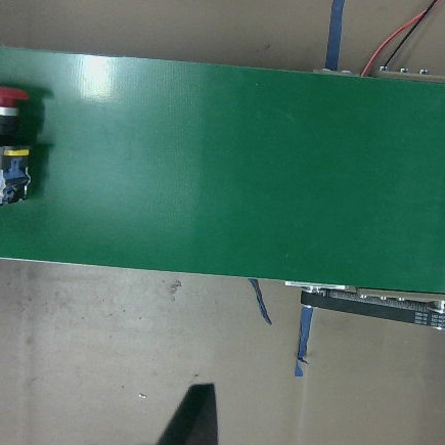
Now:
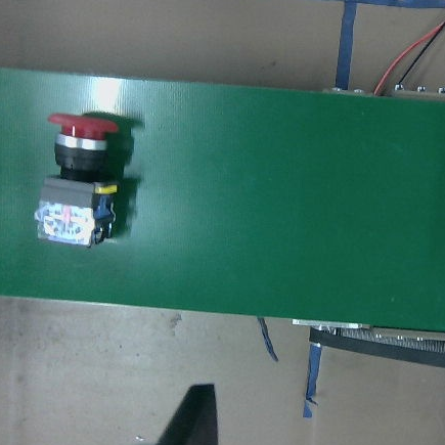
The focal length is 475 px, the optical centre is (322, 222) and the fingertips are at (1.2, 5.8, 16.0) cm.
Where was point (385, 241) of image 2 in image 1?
[368, 209]
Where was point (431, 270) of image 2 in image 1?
[411, 236]
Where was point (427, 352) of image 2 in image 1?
[408, 311]
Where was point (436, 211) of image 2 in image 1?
[416, 181]
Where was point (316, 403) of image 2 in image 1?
[307, 363]
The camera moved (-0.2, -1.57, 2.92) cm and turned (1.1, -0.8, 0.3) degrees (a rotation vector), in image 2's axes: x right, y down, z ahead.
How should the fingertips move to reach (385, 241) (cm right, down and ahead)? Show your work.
Same point in image 1: (368, 209)
Lens distortion: small
Without the rotation = (368, 209) rotated by (-1.1, 0.8, -0.3) degrees = (375, 218)
Shift in y = 218 - 241 = -23 px
Pixels from centre = 218 - 222 = -4 px
Depth = (focal length * move down - pixels from centre * move ahead) / shift = (475 * (-1.57) - (-4) * 2.92) / (-23) = (-745.75 - (-11.68)) / (-23) = -734.07 / (-23) = 31.9 cm
Right of the camera = (x - centre x) * depth / focal length = (385 - 322) * 31.9 / 475 = 4.2 cm
Down from the camera = (y - centre y) * depth / focal length = (241 - 222) * 31.9 / 475 = 1.3 cm
Offset = (right, down, depth) - fingertips = (4.2, 1.3, 31.9) - (1.2, 5.8, 16.0) = (3.0, -4.5, 15.9) cm
If I closed now, would that point be between the fingertips? no
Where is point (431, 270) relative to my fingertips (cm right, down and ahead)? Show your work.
Same point in image 1: (411, 236)
Lens distortion: small
Without the rotation = (411, 236) rotated by (-1.1, 0.8, -0.3) degrees = (418, 245)
Shift in y = 245 - 270 = -25 px
Pixels from centre = 245 - 222 = 23 px
Depth = (focal length * move down - pixels from centre * move ahead) / shift = (475 * (-1.57) - 23 * 2.92) / (-25) = (-745.75 - 67.16) / (-25) = -812.91 / (-25) = 32.5 cm
Right of the camera = (x - centre x) * depth / focal length = (431 - 322) * 32.5 / 475 = 7.5 cm
Down from the camera = (y - centre y) * depth / focal length = (270 - 222) * 32.5 / 475 = 3.3 cm
Offset = (right, down, depth) - fingertips = (7.5, 3.3, 32.5) - (1.2, 5.8, 16.0) = (6.3, -2.5, 16.5) cm
If I closed now, would that point be between the fingertips? no
